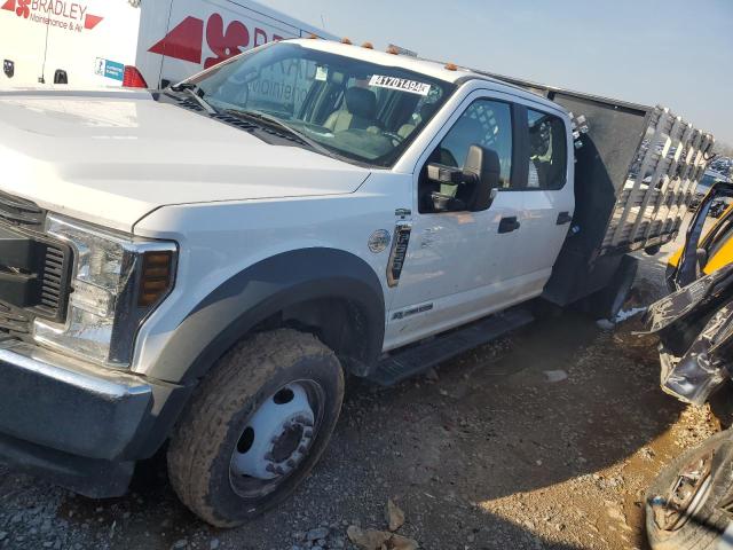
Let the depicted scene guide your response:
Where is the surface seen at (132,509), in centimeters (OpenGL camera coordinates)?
(-99, -99, -263)

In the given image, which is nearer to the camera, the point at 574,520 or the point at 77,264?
the point at 77,264

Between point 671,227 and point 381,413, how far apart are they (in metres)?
4.90

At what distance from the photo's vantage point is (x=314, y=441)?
2885 mm

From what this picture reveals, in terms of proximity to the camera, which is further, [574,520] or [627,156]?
[627,156]

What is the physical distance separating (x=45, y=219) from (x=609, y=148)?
4.45 meters

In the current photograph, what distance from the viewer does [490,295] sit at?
14.0ft

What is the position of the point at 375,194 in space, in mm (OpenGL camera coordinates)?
(39, 363, -2791)

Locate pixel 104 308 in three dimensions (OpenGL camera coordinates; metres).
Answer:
(-0.84, -0.11, -2.00)

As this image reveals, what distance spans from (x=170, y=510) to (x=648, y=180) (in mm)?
4836

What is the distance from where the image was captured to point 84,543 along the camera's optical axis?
7.92ft

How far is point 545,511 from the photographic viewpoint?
3242 millimetres

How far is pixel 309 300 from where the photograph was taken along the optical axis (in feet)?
8.87

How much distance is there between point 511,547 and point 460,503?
33cm

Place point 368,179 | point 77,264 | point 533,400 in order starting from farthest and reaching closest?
point 533,400 → point 368,179 → point 77,264

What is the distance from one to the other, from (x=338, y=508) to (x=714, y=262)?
11.4 ft

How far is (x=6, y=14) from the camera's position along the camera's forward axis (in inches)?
314

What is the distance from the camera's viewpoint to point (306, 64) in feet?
12.1

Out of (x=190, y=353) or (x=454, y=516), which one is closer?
(x=190, y=353)

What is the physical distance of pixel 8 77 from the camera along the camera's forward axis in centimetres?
810

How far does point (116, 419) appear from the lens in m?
2.02

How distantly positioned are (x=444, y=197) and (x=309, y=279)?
990 millimetres

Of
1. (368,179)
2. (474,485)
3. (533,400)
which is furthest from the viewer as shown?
(533,400)
